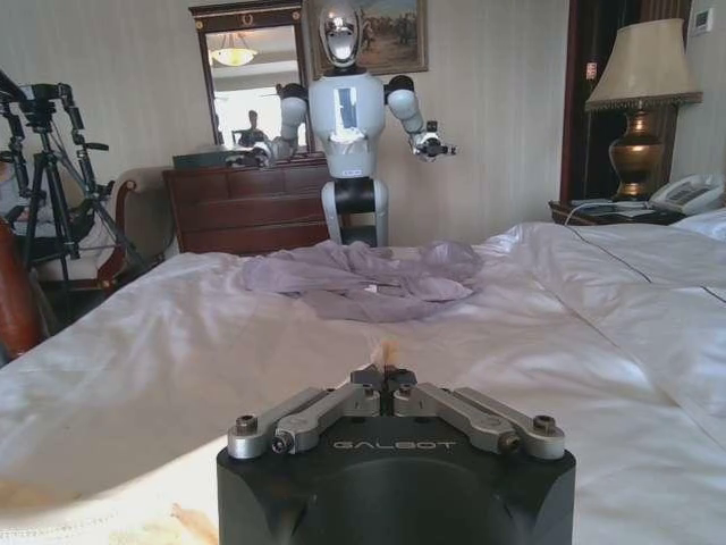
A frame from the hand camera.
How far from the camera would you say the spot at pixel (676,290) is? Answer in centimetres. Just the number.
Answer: 71.7
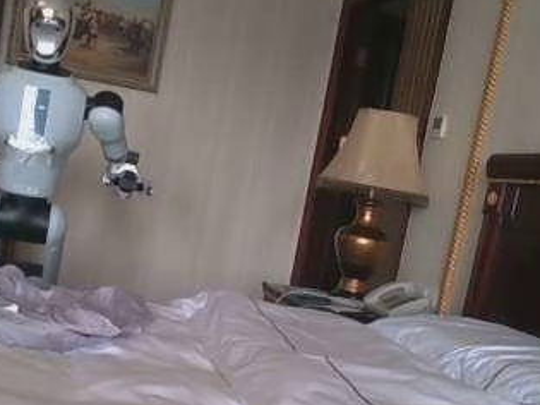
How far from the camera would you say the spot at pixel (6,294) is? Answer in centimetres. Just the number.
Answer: 134.6
